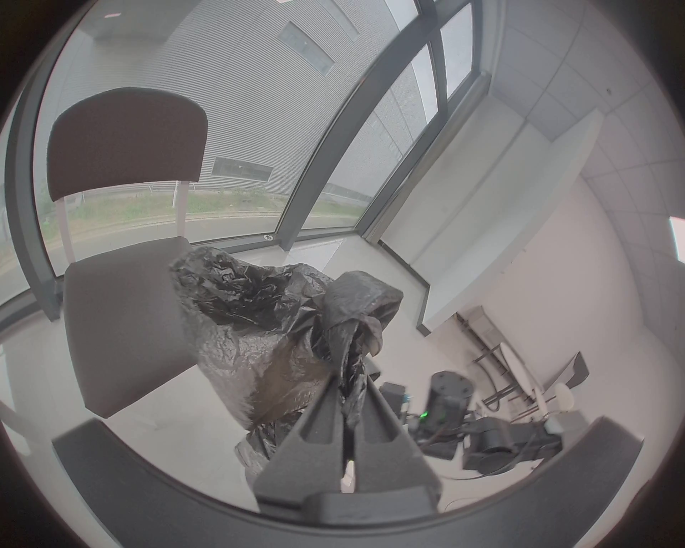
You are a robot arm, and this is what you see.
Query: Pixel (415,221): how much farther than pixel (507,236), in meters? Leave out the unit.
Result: 1.26
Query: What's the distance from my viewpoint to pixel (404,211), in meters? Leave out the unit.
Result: 2.53
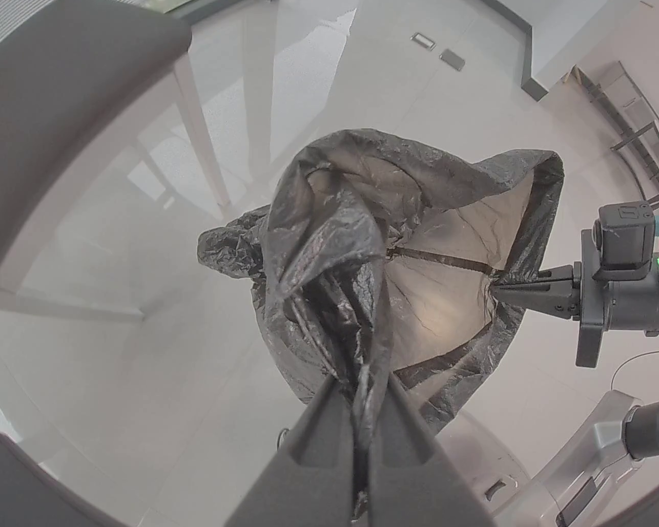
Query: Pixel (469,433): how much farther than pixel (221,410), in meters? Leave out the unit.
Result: 0.09
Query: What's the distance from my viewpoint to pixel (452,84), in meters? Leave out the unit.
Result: 0.89
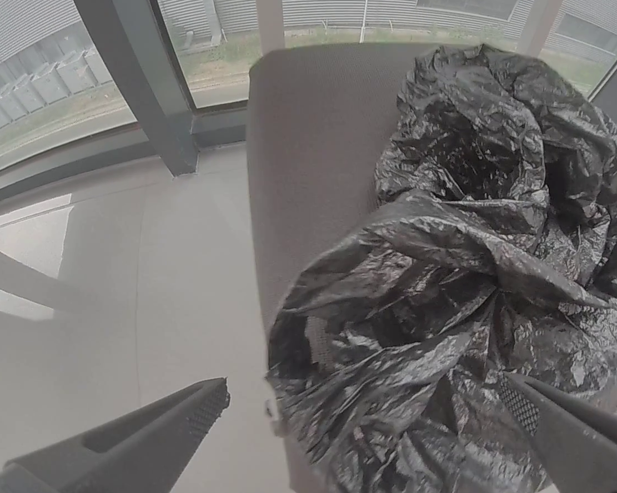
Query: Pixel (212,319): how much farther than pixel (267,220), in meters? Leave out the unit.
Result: 0.41
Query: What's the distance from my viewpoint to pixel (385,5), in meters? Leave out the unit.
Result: 0.51
